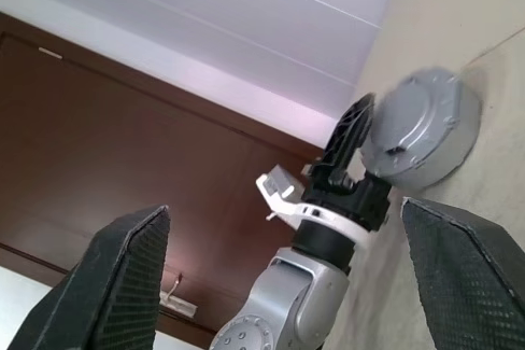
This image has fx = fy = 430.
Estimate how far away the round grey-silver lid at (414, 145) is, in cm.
30.3
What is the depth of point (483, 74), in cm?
33.4
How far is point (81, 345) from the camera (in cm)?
5.9
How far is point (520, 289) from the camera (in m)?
0.06
